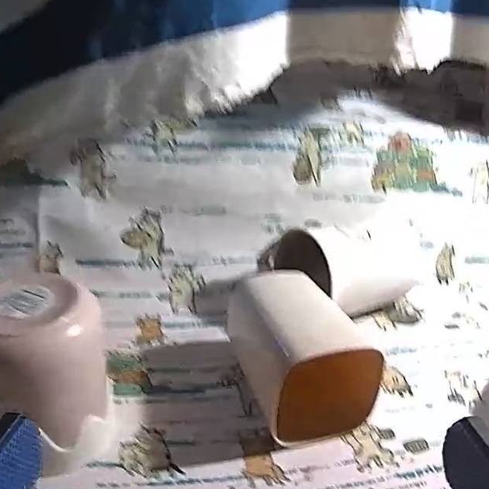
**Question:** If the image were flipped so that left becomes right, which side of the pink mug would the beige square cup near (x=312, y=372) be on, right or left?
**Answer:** left

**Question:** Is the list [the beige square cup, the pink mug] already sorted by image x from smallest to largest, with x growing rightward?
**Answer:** no

